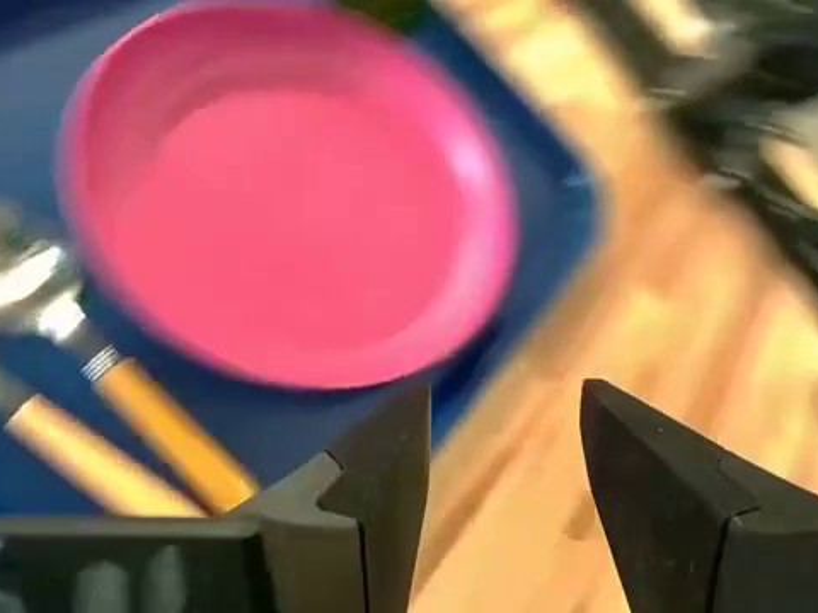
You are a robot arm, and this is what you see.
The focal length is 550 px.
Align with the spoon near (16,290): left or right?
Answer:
left
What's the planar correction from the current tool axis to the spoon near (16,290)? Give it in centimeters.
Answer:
22.6 centimeters to the left, 2.5 centimeters down
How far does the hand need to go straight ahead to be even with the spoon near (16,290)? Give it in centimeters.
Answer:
about 15.3 centimeters
